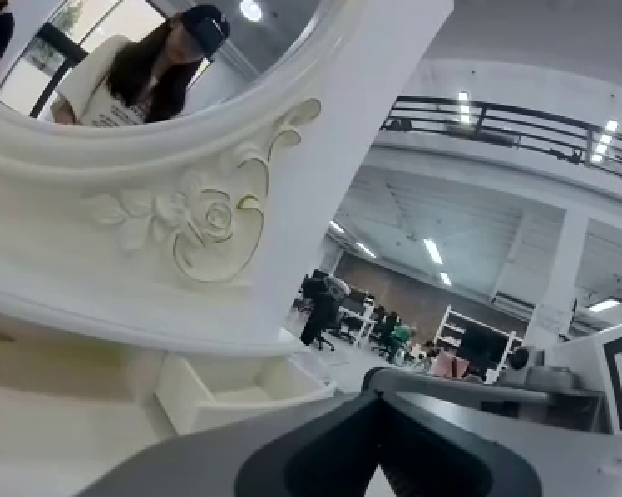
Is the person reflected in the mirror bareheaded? No, the person is wearing a dark cap.
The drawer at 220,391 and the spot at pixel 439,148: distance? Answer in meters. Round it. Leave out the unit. 2.9
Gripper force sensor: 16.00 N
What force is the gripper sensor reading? 16.00 N
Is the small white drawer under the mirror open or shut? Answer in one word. Open
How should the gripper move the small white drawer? Slide it gently and straight.
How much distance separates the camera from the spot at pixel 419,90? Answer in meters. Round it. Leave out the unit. 4.3
